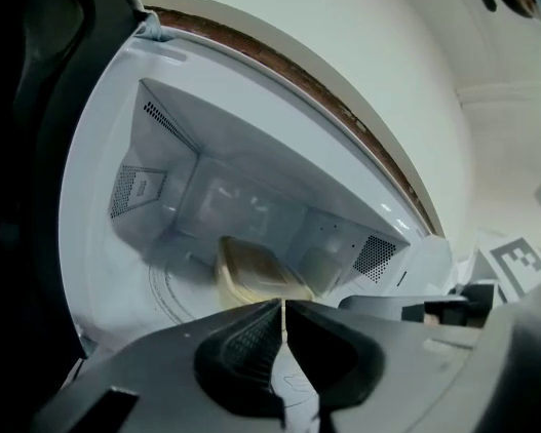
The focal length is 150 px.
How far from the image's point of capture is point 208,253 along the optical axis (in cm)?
28.1

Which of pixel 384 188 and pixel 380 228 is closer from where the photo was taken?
pixel 384 188

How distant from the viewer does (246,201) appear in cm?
34.9

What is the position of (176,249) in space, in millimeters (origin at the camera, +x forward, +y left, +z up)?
(236, 159, -55)

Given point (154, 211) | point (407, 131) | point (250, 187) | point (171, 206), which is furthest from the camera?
point (407, 131)

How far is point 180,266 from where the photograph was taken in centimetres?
20.3

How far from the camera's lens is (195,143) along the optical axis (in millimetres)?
209

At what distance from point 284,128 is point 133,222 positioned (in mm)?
215

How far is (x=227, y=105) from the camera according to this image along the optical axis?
0.068 meters

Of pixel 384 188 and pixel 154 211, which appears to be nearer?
pixel 384 188

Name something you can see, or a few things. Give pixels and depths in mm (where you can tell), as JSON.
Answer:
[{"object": "container", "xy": [246, 270]}, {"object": "turntable", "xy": [168, 287], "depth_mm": 152}]

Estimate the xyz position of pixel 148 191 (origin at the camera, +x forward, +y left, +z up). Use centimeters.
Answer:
(19.1, 17.5, 3.7)

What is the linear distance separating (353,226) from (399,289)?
0.403 ft

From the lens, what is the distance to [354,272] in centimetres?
20.6

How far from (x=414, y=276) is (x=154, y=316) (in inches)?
12.15

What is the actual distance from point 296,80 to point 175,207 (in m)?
0.608

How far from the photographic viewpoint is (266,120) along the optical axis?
2.95 inches

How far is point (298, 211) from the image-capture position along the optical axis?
0.382 metres
